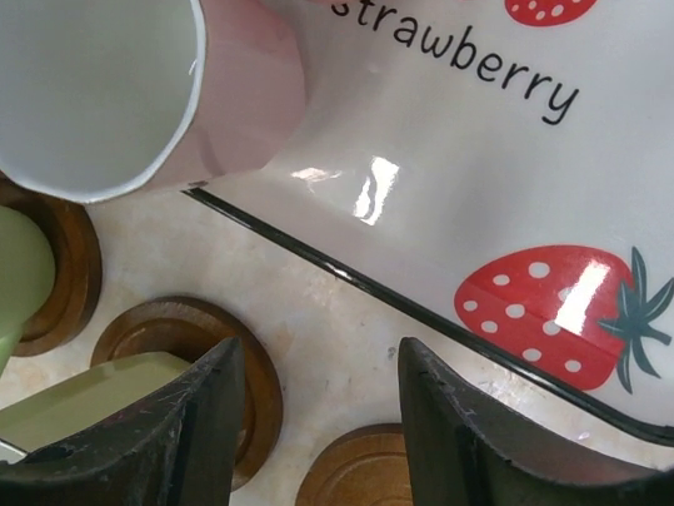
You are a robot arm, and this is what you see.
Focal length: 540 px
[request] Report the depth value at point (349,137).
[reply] 24.1cm
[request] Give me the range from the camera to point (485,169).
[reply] 22.9cm
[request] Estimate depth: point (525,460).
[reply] 7.0cm
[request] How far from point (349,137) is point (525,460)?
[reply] 19.0cm
